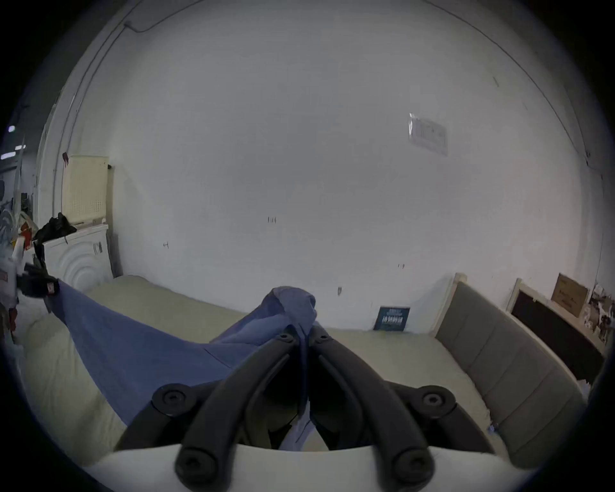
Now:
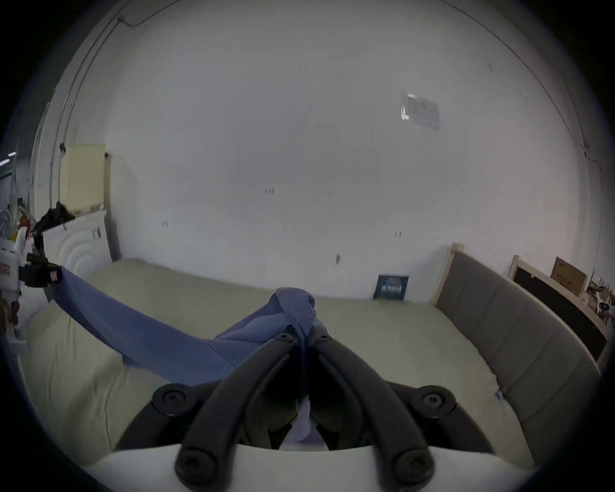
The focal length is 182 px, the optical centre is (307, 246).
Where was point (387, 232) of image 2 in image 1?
[390, 265]
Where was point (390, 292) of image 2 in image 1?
[391, 324]
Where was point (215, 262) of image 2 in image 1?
[216, 287]
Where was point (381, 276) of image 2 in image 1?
[382, 308]
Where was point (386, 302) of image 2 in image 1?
[386, 333]
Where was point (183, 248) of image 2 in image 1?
[183, 270]
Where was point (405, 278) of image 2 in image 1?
[407, 309]
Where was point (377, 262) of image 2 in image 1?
[378, 294]
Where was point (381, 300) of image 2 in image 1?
[381, 332]
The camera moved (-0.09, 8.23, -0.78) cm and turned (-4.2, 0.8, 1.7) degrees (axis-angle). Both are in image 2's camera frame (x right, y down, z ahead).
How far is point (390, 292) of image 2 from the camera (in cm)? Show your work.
In image 1: (391, 324)
Lens distortion: too large to triangulate
Depth by eye ≈ 87.1 cm
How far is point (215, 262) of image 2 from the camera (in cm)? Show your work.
In image 1: (216, 287)
Lens distortion: too large to triangulate
Depth by eye ≈ 88.1 cm
